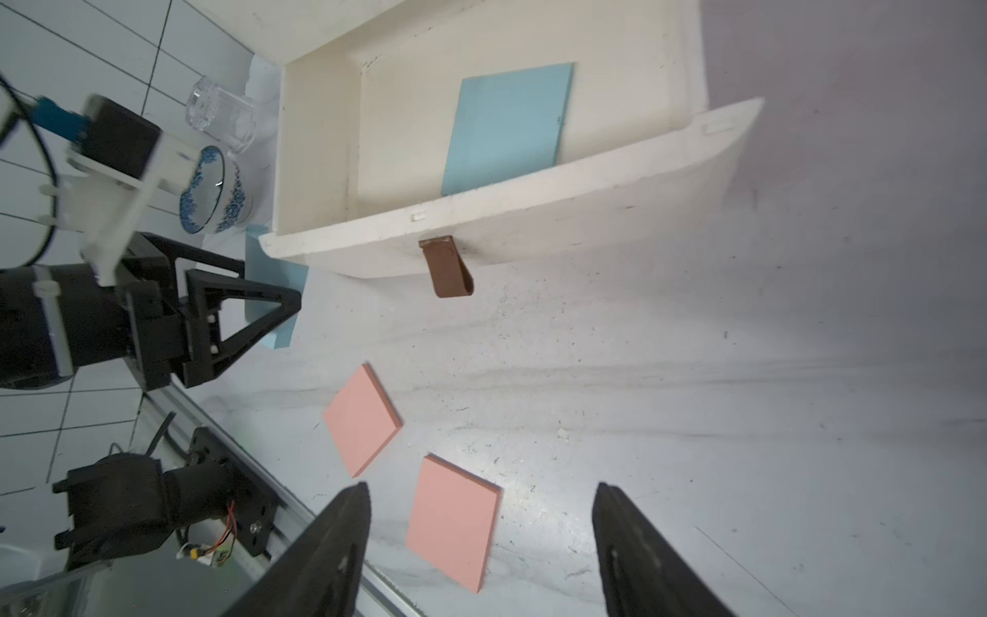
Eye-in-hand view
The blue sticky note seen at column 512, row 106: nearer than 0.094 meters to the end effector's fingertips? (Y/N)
N

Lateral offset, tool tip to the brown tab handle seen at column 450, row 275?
0.018 meters left

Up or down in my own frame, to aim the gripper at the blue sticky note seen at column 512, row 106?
up

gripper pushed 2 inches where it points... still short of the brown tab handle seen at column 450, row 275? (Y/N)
Y

